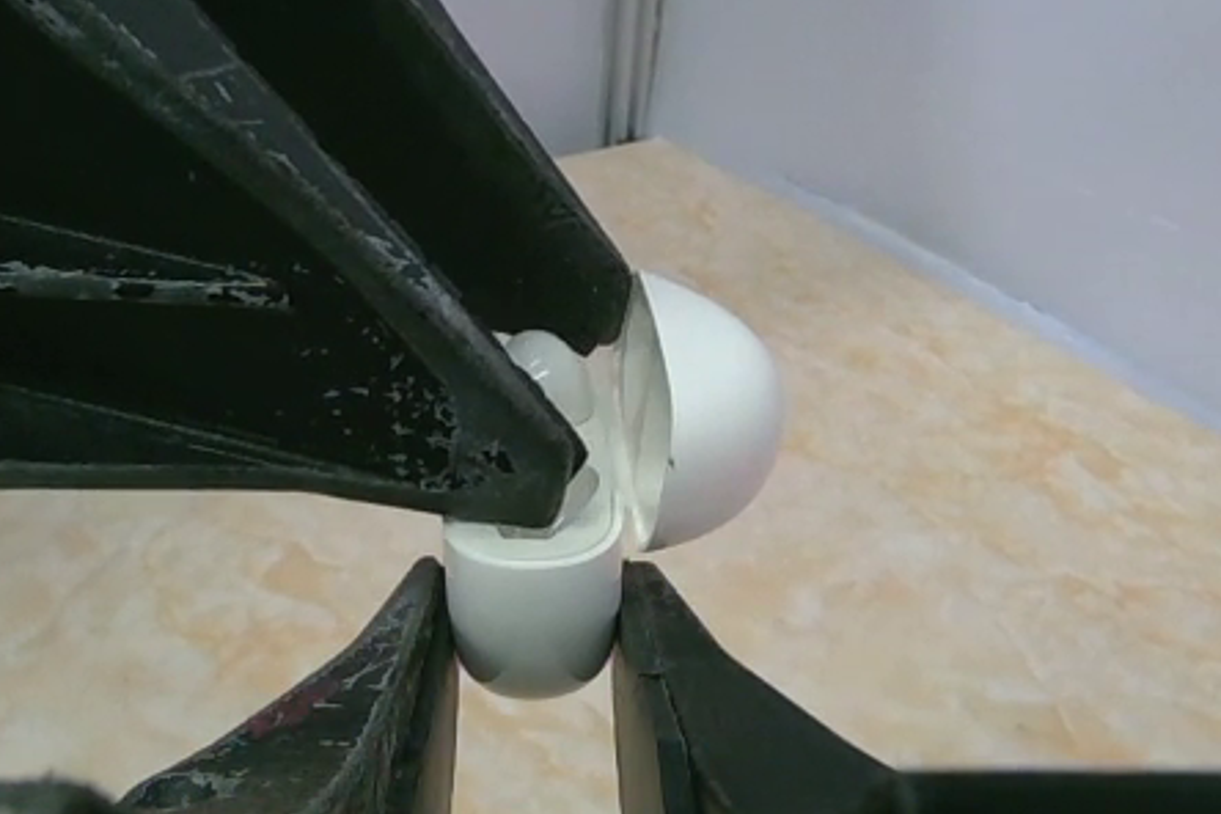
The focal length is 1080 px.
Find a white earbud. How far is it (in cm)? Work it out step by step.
Position in the image: (677, 408)
Edge pixels: (451, 621), (727, 311)
Span in the image = sqrt((727 - 451)^2 + (621 - 311)^2) = 415 px
Physical span: about 4.9 cm
Distance from the camera = focal length * physical span / span in the image = 1080 * 4.9 / 415 = 12.8 cm
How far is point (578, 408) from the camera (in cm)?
13.4
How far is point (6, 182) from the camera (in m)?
0.099
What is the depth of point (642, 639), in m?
0.113
